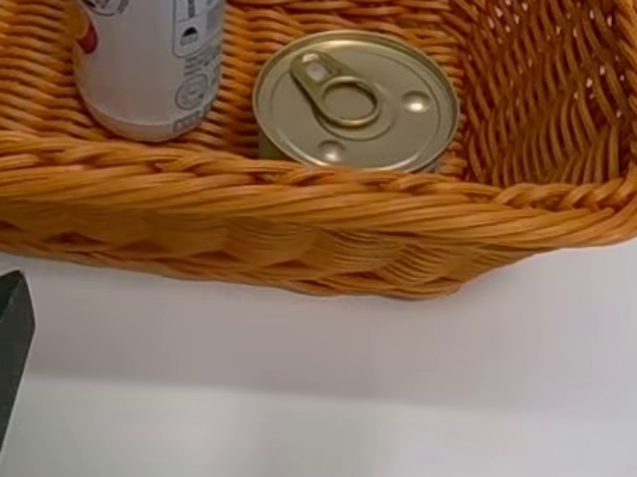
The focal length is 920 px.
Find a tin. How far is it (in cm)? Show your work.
Position in the image: (354, 97)
Edge pixels: (253, 95), (457, 104)
Size in the image = √((457 - 253)² + (104 - 95)²) = 204 px
True size ≈ 6.7 cm
Distance from the camera = focal length × true size / size in the image = 920 × 6.7 / 204 = 30.2 cm
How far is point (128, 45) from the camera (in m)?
0.285
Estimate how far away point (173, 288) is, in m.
0.322
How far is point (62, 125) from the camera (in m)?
0.332
